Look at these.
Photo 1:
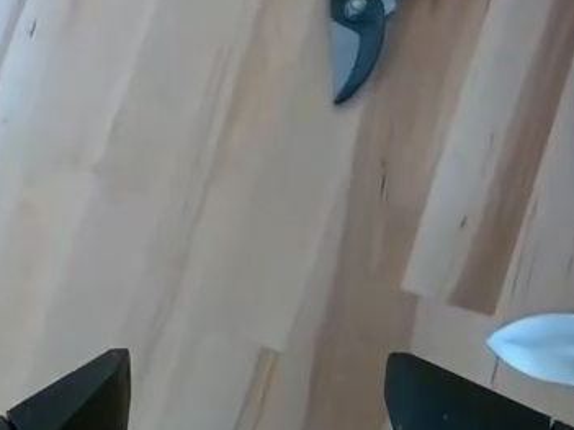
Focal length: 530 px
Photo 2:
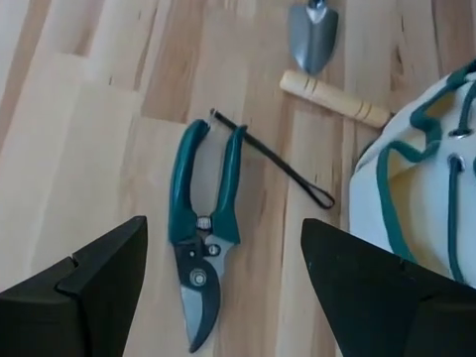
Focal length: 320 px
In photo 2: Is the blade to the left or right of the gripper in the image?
right
